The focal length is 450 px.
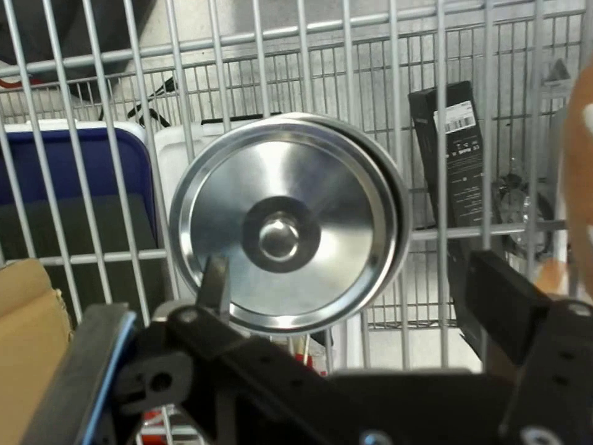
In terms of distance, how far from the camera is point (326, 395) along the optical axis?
7.7 cm

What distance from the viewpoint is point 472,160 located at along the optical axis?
0.700 m

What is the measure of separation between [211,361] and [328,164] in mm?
129

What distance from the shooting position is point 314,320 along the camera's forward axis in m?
0.226

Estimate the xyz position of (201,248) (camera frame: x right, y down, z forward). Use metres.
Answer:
(-0.046, 0.013, 0.219)

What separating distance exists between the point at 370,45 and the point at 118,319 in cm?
77.3

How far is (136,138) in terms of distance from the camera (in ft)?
2.104

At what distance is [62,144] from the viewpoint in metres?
0.649

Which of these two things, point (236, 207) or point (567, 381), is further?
point (236, 207)

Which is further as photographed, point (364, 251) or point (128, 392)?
point (364, 251)

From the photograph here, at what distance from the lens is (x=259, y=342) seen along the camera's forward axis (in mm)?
95

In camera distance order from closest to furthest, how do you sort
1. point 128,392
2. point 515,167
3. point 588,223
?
1. point 128,392
2. point 588,223
3. point 515,167

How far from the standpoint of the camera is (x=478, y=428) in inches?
3.24

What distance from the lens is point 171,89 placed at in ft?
3.009

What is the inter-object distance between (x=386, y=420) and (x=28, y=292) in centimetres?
22.8

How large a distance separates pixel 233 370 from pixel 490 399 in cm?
5.0

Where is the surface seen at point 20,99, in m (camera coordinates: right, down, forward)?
(-0.559, -0.250, 0.887)
